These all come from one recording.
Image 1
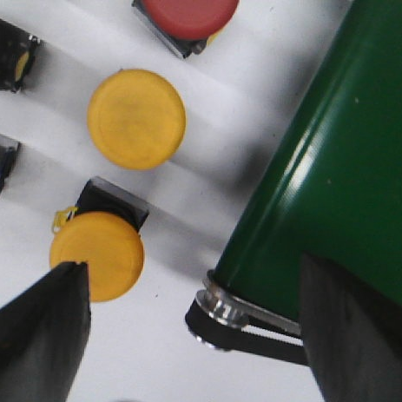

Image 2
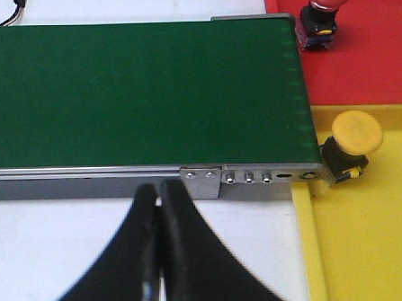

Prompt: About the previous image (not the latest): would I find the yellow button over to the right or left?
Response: left

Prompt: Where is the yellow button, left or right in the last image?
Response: right

